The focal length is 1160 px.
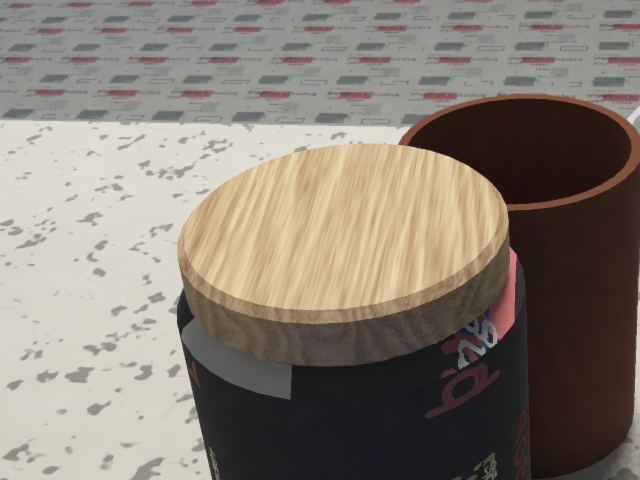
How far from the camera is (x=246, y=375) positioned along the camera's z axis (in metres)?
0.254

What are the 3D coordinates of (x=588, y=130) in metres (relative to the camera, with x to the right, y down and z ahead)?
(0.081, -0.033, 0.349)

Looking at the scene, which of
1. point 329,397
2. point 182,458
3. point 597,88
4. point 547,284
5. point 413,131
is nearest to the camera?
point 329,397

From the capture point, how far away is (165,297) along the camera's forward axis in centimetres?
45.7

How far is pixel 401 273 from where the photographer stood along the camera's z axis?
248mm

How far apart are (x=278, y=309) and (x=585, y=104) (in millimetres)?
147

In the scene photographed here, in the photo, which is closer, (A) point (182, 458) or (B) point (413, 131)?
(B) point (413, 131)

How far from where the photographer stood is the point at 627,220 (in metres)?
0.317

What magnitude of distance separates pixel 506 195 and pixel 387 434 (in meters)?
0.143

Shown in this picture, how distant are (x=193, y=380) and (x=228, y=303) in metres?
0.034

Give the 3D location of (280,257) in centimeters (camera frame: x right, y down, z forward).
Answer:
(-0.9, 0.4, 25.9)

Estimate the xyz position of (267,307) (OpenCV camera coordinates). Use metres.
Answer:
(-0.011, 0.014, 0.243)

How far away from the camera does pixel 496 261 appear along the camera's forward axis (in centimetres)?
25.4

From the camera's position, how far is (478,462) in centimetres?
26.7

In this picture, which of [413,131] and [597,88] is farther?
[597,88]

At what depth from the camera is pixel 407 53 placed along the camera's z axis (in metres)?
2.492

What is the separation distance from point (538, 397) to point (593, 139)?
0.260 ft

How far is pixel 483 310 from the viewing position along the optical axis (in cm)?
25.4

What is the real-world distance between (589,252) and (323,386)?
0.100 metres

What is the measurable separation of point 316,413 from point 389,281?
3.2 centimetres

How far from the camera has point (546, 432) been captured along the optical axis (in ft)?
1.117

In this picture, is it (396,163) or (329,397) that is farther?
(396,163)

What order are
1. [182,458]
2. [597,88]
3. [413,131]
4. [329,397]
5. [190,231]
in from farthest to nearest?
[597,88], [182,458], [413,131], [190,231], [329,397]
